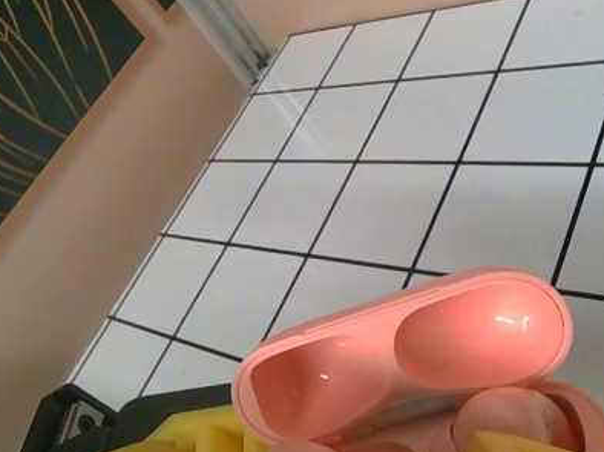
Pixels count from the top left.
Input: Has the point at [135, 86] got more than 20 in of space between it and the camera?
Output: yes
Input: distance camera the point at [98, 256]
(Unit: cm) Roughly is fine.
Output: 67 cm
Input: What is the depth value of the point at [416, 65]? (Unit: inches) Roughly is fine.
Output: 23 in
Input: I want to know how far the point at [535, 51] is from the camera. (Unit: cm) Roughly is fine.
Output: 50 cm
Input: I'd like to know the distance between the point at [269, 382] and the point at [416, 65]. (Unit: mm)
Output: 517 mm
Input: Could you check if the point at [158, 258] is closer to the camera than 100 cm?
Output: yes
